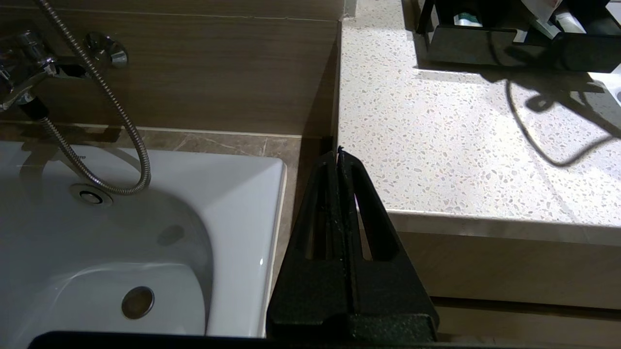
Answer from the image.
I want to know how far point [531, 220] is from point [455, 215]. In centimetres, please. About 5.6 cm
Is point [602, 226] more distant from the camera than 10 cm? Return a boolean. True
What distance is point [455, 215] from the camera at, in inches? About 9.7 in
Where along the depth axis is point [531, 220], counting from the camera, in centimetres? About 23.9 cm
